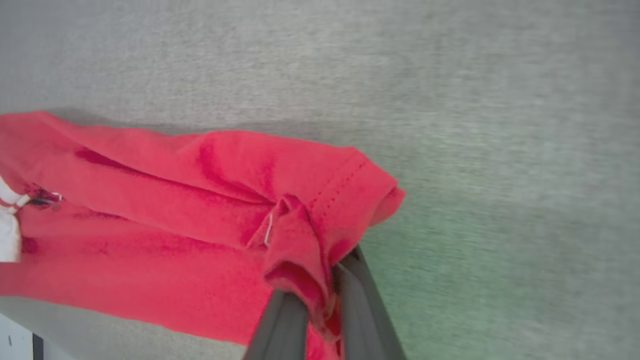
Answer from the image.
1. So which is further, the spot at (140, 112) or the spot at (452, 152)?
spot at (140, 112)
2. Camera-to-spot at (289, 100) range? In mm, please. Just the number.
130
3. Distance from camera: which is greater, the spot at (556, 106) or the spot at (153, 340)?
spot at (153, 340)
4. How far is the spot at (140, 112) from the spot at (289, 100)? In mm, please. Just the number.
104
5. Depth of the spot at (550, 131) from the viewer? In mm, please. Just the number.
101
